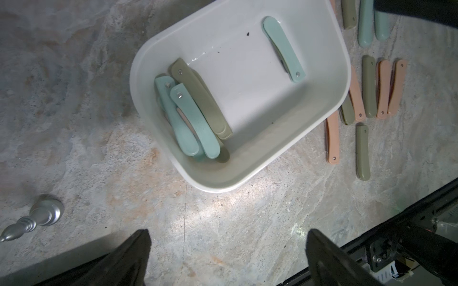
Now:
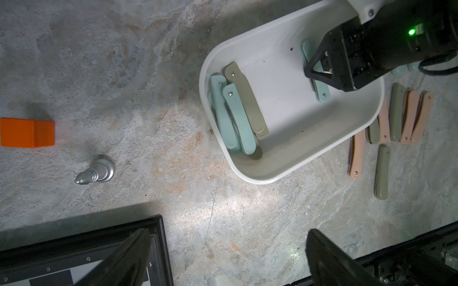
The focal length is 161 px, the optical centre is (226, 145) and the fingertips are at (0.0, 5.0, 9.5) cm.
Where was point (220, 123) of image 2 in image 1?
[175, 130]
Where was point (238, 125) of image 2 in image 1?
[196, 128]
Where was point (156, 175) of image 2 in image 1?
[113, 203]
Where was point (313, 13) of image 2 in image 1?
out of view
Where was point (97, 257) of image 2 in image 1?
out of view
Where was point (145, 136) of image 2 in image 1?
[92, 164]
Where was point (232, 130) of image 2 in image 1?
[190, 135]
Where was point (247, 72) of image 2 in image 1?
[199, 68]
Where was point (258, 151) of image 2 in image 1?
[224, 153]
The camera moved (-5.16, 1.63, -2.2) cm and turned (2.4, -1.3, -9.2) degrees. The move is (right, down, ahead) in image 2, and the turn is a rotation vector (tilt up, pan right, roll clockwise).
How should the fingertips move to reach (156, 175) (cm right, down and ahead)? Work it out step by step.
Same point in image 1: (113, 203)
Lens distortion: small
With the camera's turn undone = (113, 203) rotated by (-2.4, 1.3, 9.2) degrees = (109, 191)
Shift in x = 109 − 156 = -47 px
Pixels from centre = 109 − 226 = -117 px
Depth = (focal length × move right − pixels from centre × move ahead) / shift = (161 × (-5.16) − (-117) × (-2.2)) / (-47) = (-830.76 − 257.4) / (-47) = -1088.16 / (-47) = 23.2 cm
Right of the camera ≈ -10.1 cm
Down from the camera ≈ 3.9 cm
From the fingertips = (right, down, depth) − fingertips = (-10.1, 3.9, 23.2) − (0.0, 5.0, 9.5) = (-10.1, -1.1, 13.7) cm
Between the fingers? no
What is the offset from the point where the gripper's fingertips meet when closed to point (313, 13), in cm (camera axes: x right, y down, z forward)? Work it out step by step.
Same point in image 1: out of view, so can't triangulate
Depth ≈ 20.1 cm
Right of the camera ≈ 11.0 cm
Down from the camera ≈ -15.6 cm
From the fingertips = (right, down, depth) − fingertips = (11.0, -15.6, 20.1) − (0.0, 5.0, 9.5) = (11.0, -20.6, 10.6) cm
Between the fingers? no
